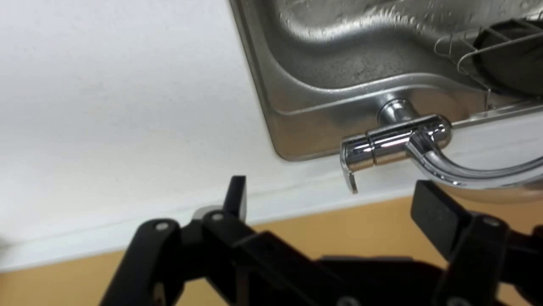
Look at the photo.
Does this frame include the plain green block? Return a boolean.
False
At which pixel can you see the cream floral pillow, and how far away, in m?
I can't answer that: there isn't a cream floral pillow in the photo.
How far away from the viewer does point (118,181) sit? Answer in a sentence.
Relative to the camera, point (118,181) sits at a depth of 0.507m.
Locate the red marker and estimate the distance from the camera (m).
I can't answer that: there isn't a red marker in the photo.
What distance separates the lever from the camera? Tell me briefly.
From the lens, the lever is about 0.429m away.
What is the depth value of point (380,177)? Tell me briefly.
The distance between the lens and point (380,177) is 0.501m.
